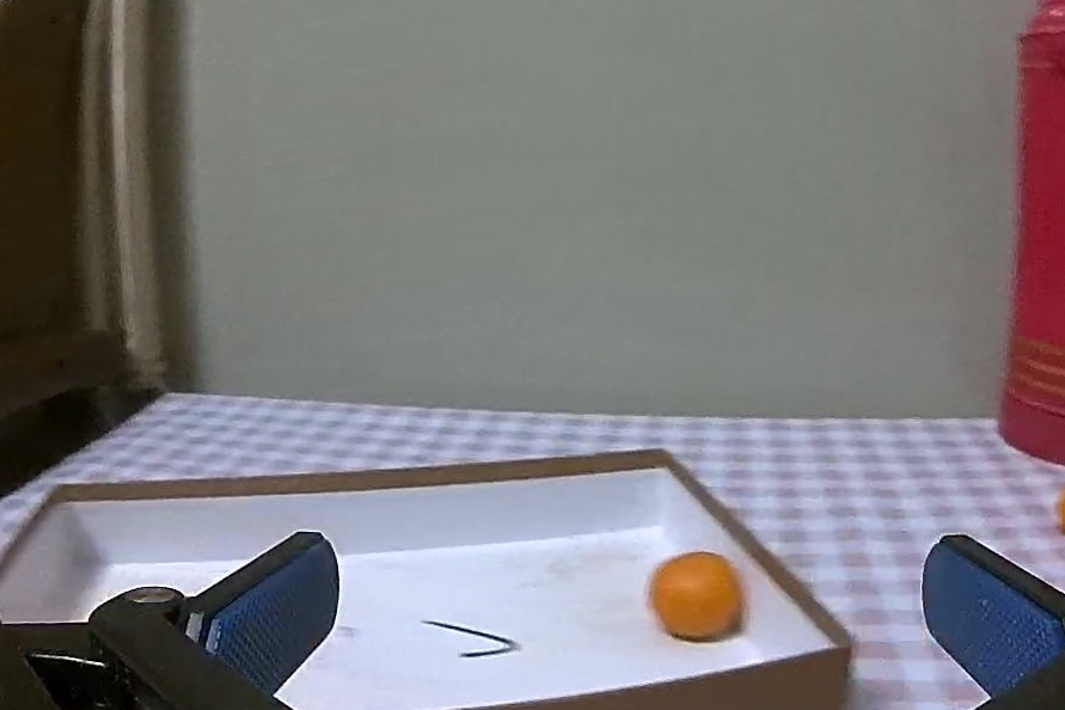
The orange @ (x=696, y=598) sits 35.6 cm from the camera.
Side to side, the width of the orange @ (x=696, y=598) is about 3.8 cm.
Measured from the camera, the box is 44.2 cm away.
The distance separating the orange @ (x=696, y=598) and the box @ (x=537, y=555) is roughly 11.4 cm.
